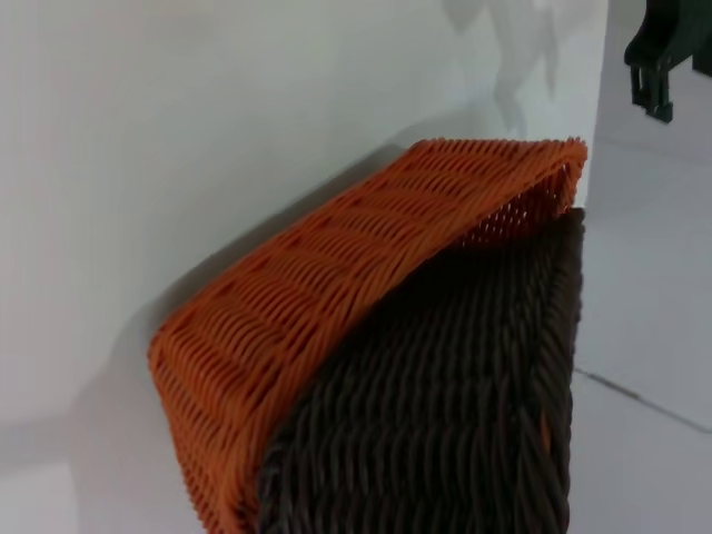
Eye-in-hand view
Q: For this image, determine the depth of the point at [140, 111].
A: approximately 0.31 meters
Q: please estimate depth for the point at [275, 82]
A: approximately 0.37 meters
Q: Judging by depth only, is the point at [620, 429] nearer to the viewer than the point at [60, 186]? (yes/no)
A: no
